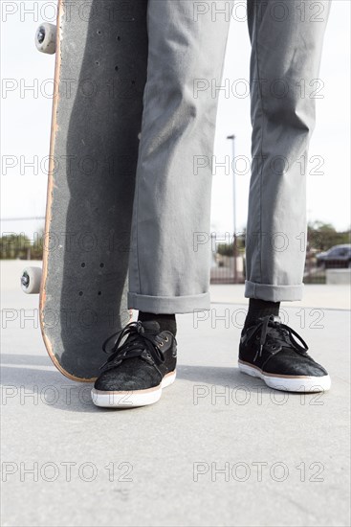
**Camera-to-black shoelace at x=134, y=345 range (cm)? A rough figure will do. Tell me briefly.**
Somewhere near 179 cm.

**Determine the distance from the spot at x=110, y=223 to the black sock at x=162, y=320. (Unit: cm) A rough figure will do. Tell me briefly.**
Estimated: 30 cm.

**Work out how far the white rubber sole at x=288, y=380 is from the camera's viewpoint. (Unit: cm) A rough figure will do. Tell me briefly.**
184 cm or so.

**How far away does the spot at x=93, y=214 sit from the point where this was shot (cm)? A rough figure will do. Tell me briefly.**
197 cm or so.

